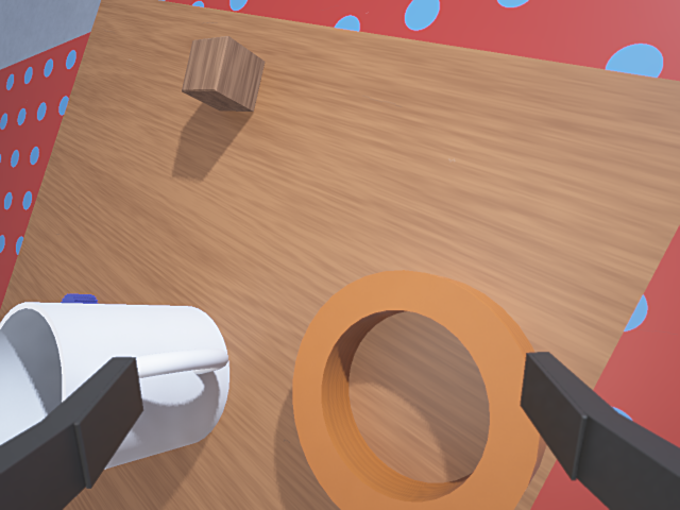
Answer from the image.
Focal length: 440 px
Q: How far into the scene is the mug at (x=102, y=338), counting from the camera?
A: 21.6 centimetres
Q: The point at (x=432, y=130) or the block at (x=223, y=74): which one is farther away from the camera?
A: The block at (x=223, y=74)
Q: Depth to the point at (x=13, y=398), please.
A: 24.7 centimetres
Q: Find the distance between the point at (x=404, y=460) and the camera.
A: 20.4 centimetres
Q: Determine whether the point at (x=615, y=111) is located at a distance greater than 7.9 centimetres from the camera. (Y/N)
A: Y
